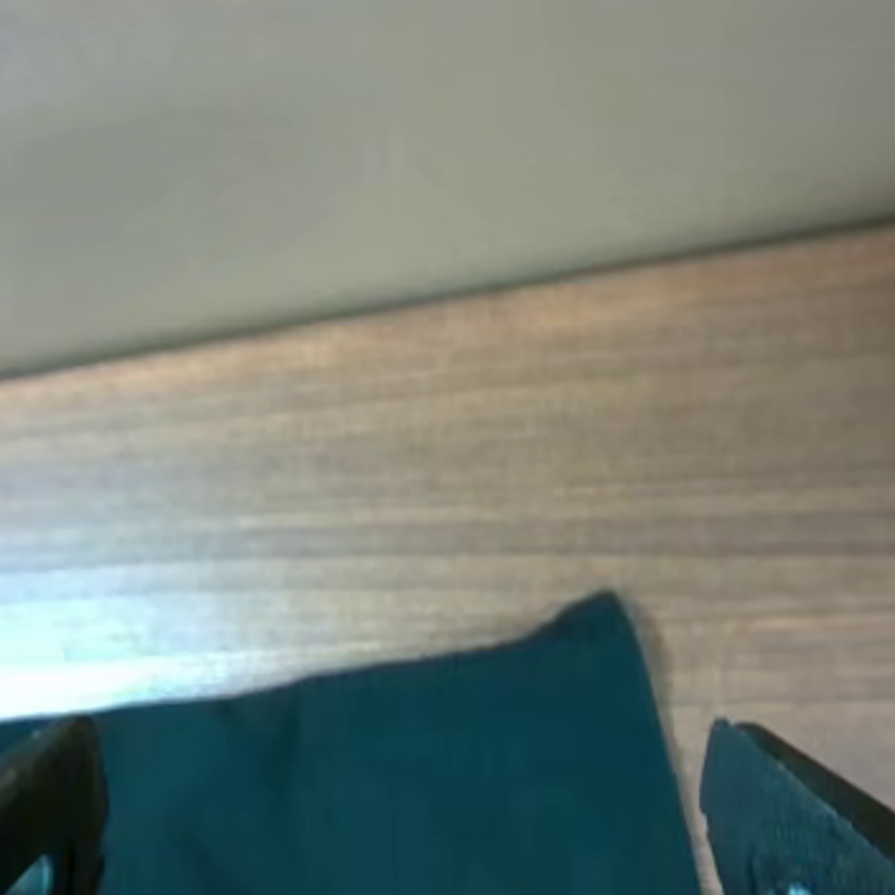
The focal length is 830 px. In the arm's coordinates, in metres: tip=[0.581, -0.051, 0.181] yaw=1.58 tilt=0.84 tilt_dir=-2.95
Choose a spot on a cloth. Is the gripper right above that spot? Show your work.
Cloth: pixel (448, 784)
Where the gripper would land: (545, 786)
Gap right in the image ≈ -0.033 m
Gap up in the image ≈ 0.001 m
Image right, in the arm's axes = (cos(yaw), sin(yaw)) = (cos(1.58), sin(1.58)) = (-0.009, 1.000)
Image up, in the arm's axes = (-sin(yaw), cos(yaw)) = (-1.000, -0.009)
Move = gap right · image right + gap up · image up = -0.033 · (-0.009, 1.000) + 0.001 · (-1.000, -0.009) = (-0.001, -0.033) m
Goal = tip + move = (0.581, -0.051) + (-0.001, -0.033) = (0.580, -0.084) m
Length of the move = √((-0.001)² + (-0.033)²) = 0.033 m
Lined up (within 0.02 m)? 0.033 ≥ 0.02, so no
